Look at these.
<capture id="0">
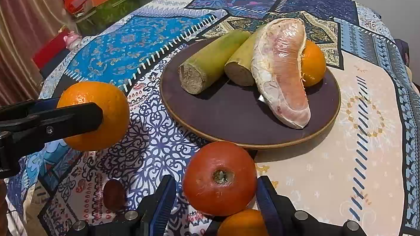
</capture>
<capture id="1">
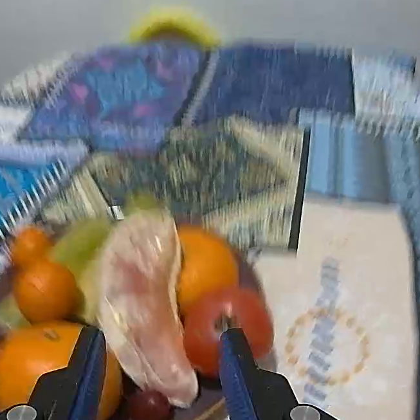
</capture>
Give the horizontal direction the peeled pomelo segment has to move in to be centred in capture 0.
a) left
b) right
a
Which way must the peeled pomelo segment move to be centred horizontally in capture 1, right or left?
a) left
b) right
b
